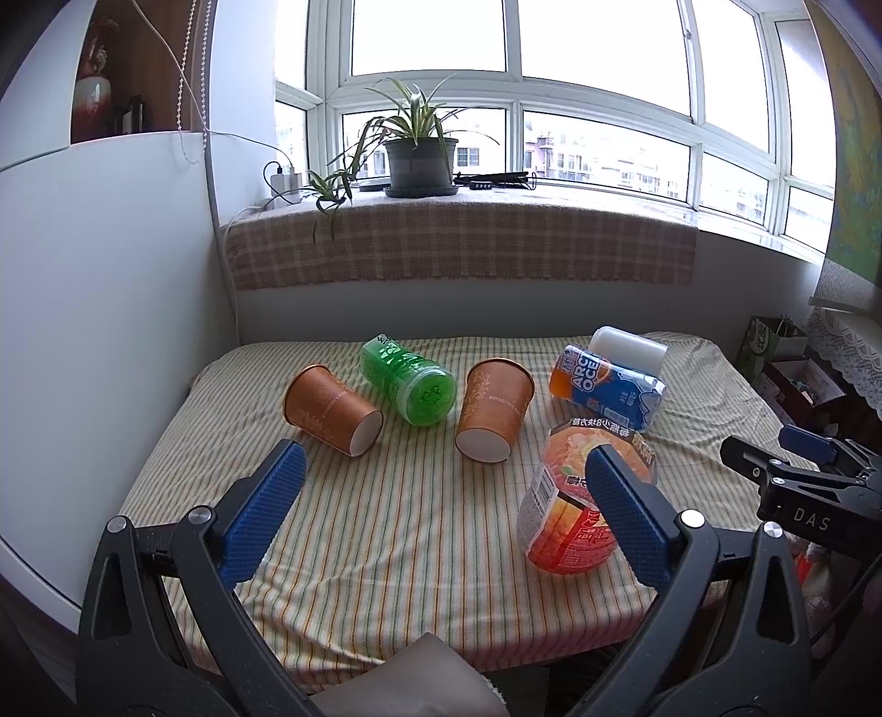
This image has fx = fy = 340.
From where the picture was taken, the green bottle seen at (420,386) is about 0.32 metres away.
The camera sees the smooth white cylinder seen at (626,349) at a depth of 0.35 metres.
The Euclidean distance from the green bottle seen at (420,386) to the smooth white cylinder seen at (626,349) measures 0.24 metres.
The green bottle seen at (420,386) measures 0.06 metres across.
